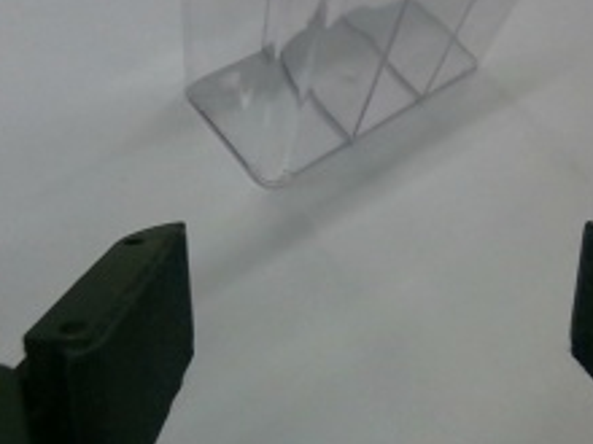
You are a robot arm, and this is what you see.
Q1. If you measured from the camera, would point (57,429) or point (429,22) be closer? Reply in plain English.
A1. The nearer one is point (57,429).

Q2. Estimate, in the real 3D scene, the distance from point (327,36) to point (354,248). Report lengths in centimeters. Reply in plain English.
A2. roughly 8.3 cm

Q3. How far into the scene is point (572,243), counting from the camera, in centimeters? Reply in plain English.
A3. Close to 23.0 cm.

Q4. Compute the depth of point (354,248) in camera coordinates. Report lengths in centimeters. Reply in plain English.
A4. The depth is 21.6 cm.

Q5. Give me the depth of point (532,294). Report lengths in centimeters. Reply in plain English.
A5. I'd estimate 21.7 cm.

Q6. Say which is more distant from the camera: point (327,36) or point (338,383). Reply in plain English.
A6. I'd go with point (338,383).

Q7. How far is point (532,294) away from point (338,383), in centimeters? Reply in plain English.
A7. Just about 8.4 cm.

